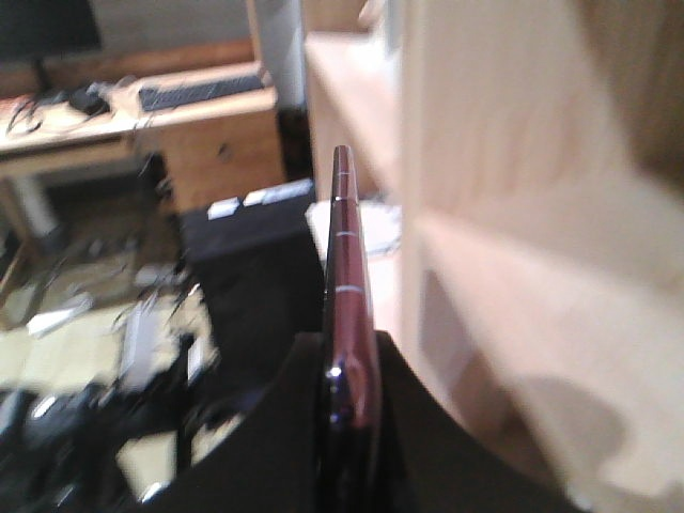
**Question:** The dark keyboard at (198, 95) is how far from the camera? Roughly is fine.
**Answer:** 65 in.

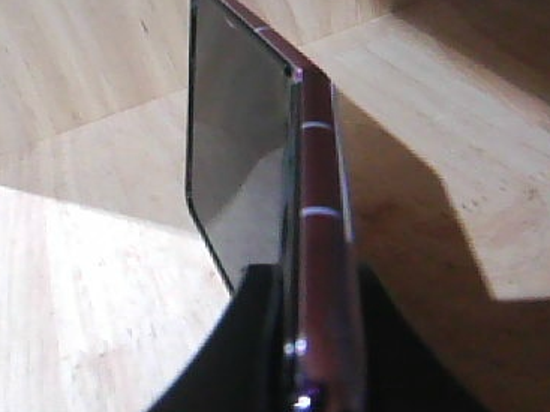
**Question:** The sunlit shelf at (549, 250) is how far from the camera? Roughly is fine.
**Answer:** 9 in.

